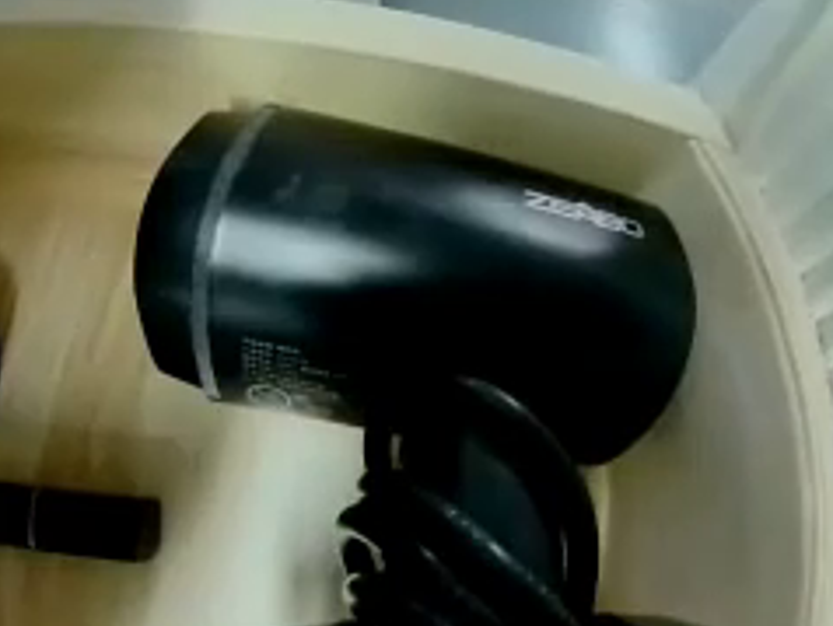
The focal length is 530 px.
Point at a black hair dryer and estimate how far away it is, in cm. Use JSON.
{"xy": [404, 288], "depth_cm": 10.7}
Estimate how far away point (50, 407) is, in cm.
16.0
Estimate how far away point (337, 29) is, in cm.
10.6
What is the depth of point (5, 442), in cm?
15.3
